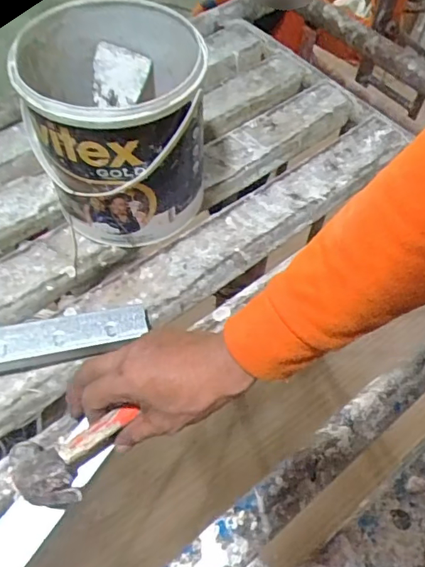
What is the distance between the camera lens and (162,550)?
6.601 feet

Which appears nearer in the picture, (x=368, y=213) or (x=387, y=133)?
(x=368, y=213)

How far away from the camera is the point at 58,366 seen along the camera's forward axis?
0.499 meters

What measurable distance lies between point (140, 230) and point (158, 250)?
3.6 centimetres

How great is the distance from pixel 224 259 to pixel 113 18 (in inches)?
11.38

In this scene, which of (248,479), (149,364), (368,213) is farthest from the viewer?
(248,479)

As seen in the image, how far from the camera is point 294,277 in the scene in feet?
1.191

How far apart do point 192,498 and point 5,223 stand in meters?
1.763

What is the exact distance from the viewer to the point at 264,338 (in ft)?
1.214

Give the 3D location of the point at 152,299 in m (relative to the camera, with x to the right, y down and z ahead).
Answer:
(-0.066, 0.018, 0.548)

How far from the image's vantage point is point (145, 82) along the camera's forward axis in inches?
22.70

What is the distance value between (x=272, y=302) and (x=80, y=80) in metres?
0.384

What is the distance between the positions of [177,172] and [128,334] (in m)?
0.174

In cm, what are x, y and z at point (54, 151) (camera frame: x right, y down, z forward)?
(-15.2, -12.7, 47.6)

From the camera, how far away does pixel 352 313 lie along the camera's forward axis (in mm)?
341

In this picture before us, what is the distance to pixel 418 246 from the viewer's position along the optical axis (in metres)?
0.306

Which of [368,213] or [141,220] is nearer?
[368,213]

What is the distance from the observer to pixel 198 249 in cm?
58.2

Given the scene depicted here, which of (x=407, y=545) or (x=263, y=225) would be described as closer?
(x=407, y=545)

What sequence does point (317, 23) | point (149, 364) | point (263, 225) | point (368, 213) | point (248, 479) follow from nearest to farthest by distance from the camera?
point (368, 213) → point (149, 364) → point (263, 225) → point (317, 23) → point (248, 479)

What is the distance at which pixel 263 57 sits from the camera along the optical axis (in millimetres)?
794

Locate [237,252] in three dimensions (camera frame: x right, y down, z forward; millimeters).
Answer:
(29, -36, 577)

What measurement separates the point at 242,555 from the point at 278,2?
4.788ft
